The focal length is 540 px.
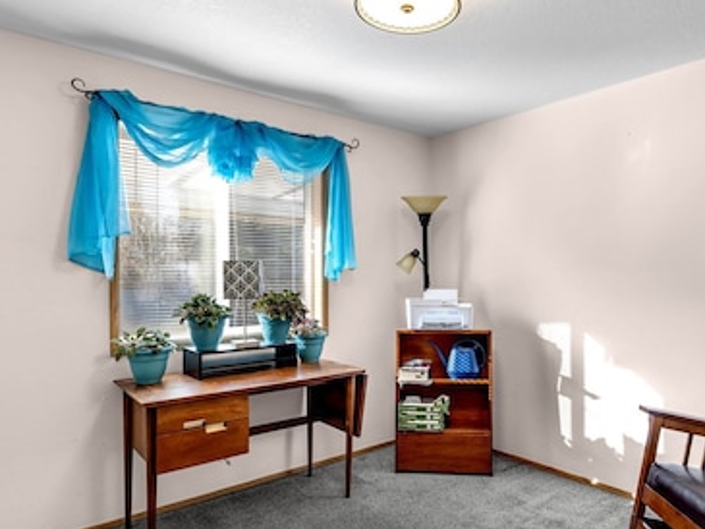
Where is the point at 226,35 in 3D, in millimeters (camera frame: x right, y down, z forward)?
(-540, -1021, 2588)

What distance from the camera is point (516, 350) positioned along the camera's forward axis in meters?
3.48

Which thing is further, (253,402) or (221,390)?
(253,402)

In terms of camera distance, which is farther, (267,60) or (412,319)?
(412,319)

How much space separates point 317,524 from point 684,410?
1.93 meters

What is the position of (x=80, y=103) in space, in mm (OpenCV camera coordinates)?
(-1261, -757, 2823)

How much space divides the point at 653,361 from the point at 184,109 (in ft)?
9.30

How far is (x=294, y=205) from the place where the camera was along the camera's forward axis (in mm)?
3569

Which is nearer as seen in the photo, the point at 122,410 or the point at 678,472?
the point at 678,472

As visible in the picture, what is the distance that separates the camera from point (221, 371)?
2.91 metres

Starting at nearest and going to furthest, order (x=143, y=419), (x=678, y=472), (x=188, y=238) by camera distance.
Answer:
1. (x=678, y=472)
2. (x=143, y=419)
3. (x=188, y=238)

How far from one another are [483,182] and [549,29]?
146cm

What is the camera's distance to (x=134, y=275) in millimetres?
2971

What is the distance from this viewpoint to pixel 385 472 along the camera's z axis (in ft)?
10.9

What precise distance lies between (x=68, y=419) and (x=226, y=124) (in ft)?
5.53

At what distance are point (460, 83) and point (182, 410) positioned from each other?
7.16 ft

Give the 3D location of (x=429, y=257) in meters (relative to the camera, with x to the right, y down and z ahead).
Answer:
(0.60, -0.05, 4.07)

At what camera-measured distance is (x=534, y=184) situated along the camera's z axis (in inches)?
132

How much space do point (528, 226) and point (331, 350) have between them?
151 centimetres

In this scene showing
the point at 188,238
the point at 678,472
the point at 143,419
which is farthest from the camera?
the point at 188,238

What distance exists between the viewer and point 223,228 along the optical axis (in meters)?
3.28

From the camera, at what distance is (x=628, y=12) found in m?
2.15

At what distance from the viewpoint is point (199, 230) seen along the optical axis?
3195 millimetres
